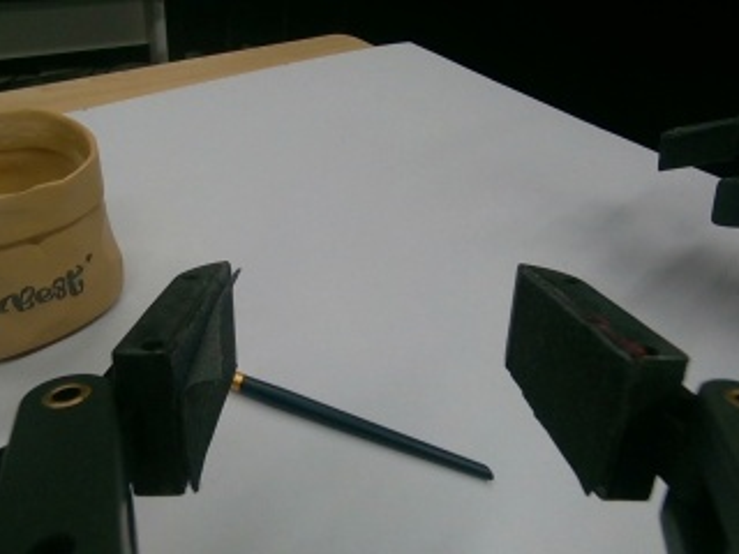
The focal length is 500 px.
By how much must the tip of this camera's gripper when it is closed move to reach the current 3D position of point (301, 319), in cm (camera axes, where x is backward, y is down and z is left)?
(-13.7, 1.4, 3.4)

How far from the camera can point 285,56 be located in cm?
56.3

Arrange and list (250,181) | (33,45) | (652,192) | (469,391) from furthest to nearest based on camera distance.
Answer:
(33,45) > (652,192) > (250,181) > (469,391)

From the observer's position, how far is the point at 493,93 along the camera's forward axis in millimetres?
537

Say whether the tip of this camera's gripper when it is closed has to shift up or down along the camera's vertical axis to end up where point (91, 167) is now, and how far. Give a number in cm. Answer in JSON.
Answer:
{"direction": "up", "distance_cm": 5.0}

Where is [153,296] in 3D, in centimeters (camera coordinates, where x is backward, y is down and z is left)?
(-24.0, 1.0, 10.8)

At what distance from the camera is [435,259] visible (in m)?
0.310

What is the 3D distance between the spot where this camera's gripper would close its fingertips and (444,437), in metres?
0.125

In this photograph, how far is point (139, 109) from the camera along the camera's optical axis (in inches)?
14.84

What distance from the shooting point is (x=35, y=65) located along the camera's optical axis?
5.635ft

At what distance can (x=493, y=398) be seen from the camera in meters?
0.240

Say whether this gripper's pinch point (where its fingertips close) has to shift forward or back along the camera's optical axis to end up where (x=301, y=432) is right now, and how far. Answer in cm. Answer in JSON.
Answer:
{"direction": "forward", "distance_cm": 9.0}

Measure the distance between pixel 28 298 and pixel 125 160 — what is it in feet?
0.546

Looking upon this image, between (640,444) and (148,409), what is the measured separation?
0.071 meters

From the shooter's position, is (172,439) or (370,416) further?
(370,416)

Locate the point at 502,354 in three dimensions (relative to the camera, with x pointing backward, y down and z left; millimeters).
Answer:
(-262, 39, -67)

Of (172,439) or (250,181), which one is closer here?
(172,439)

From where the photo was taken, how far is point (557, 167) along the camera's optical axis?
43.6cm

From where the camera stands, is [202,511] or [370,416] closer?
[202,511]

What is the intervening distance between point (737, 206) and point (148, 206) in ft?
1.001

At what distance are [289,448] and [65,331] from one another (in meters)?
0.110

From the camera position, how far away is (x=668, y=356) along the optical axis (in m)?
0.070

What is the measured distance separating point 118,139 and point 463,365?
277 millimetres

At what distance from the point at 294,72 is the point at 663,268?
1.167ft

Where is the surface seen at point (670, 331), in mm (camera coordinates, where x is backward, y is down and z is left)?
(-303, 31, -172)

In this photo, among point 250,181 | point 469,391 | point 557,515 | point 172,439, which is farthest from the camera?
point 250,181

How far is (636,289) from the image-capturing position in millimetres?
328
